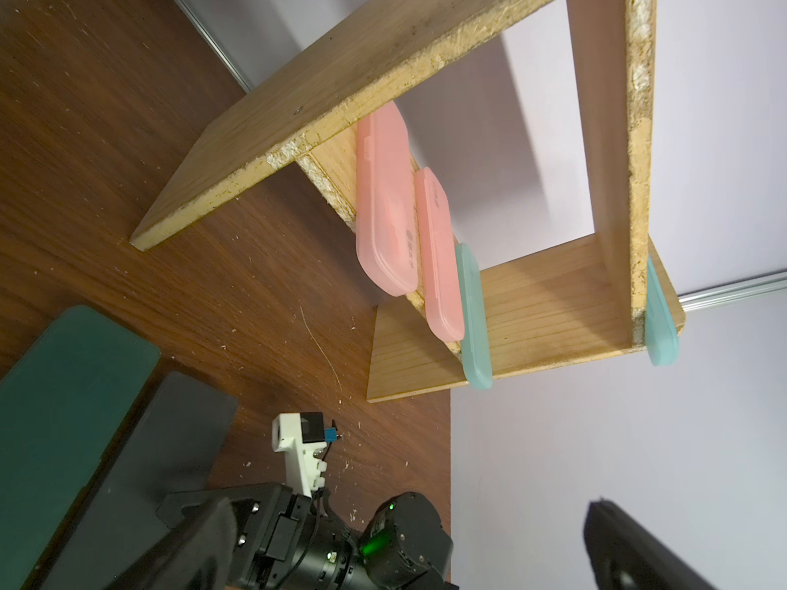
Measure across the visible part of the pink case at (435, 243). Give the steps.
True span ≈ 21.0 cm
Endpoints: (426, 168), (448, 342)
Span in the image = sqrt((448 - 426)^2 + (342 - 168)^2) = 175 px
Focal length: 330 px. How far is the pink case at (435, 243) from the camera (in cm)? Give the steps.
Depth = focal length * true span / span in the image = 330 * 21.0 / 175 = 39.6 cm
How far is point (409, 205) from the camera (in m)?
0.335
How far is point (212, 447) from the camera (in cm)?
32.1
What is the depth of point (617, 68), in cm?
21.1
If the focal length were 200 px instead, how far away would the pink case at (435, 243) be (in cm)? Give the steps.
Depth = focal length * true span / span in the image = 200 * 21.0 / 175 = 24.0 cm
